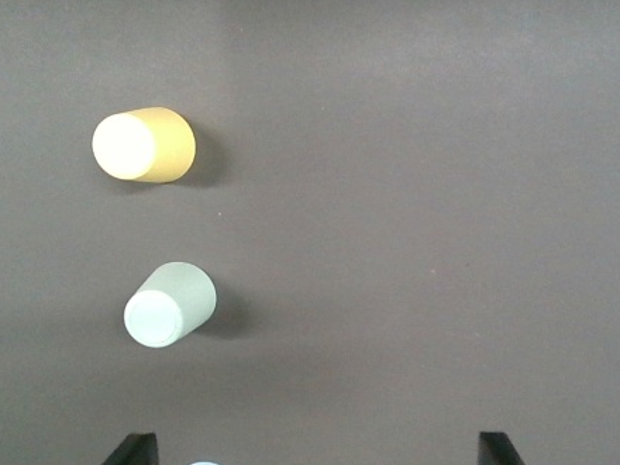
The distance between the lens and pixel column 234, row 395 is 61.3 cm.
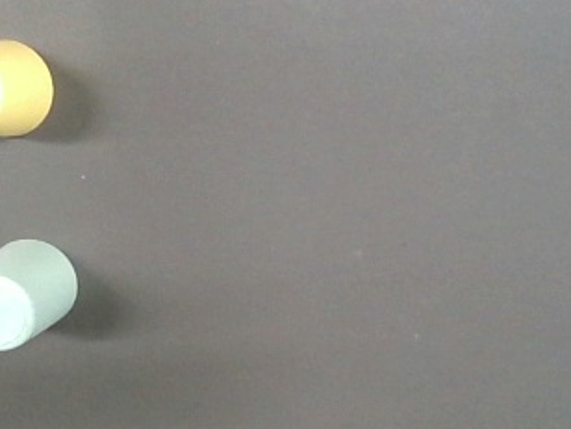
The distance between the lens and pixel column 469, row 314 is 60.6 cm.
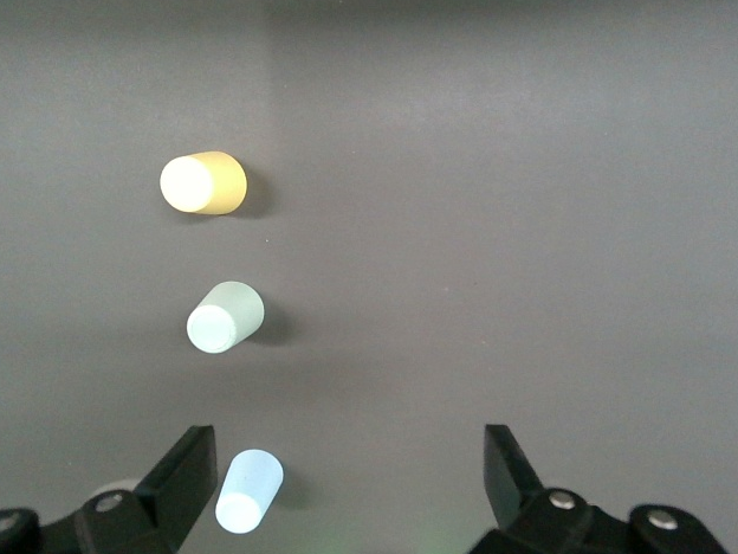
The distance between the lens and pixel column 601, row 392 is 60.3 cm.
